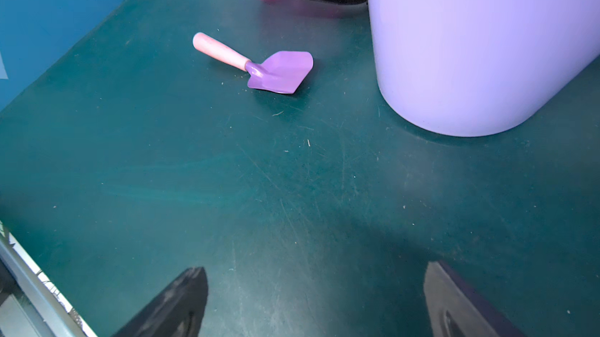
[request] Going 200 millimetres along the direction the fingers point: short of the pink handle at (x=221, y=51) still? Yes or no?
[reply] Yes
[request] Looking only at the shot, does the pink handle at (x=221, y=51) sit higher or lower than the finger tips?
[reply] Higher
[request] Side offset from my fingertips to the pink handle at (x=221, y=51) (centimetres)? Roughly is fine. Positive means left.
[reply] 12
